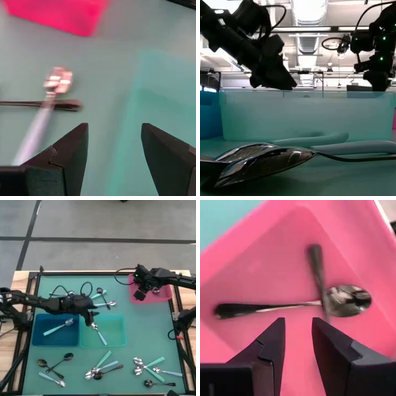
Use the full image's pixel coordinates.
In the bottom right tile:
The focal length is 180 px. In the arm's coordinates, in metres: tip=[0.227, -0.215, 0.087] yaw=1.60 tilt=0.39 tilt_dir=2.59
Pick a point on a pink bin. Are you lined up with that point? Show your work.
Pink bin: pixel (221, 260)
Spot straight below the gripper: (277, 312)
Gap right in the picture ≈ -0.057 m
Gap up in the picture ≈ 0.054 m
Picture right, in the arm's axes = (cos(yaw), sin(yaw)) = (cos(1.60), sin(1.60)) = (-0.029, 1.000)
Picture up, in the arm's axes = (-sin(yaw), cos(yaw)) = (-1.000, -0.029)
Move = gap right · picture right + gap up · picture up = -0.057 · (-0.029, 1.000) + 0.054 · (-1.000, -0.029) = (-0.052, -0.059) m
Target = tip + move = (0.227, -0.215) + (-0.052, -0.059) = (0.175, -0.274) m
Distance to move = √((-0.052)² + (-0.059)²) = 0.079 m
Lined up (within 0.02 m)? 0.079 ≥ 0.02, so no
